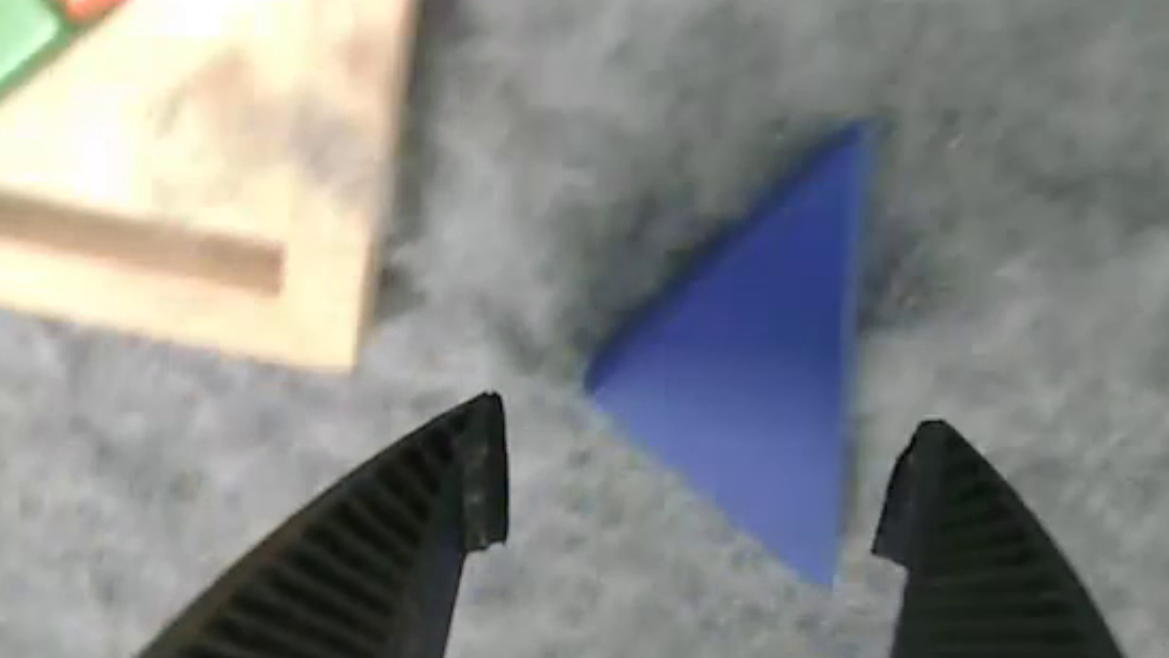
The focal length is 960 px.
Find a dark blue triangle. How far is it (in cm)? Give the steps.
Position in the image: (755, 351)
Edge pixels: (611, 335), (849, 354)
Apparent size = sqrt((849 - 611)**2 + (354 - 335)**2) = 239 px
Actual size ~ 3.1 cm
Distance from the camera = focal length * actual size / apparent size = 960 * 3.1 / 239 = 12.5 cm
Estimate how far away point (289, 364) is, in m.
0.13
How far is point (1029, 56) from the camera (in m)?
0.11
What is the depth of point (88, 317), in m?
0.12
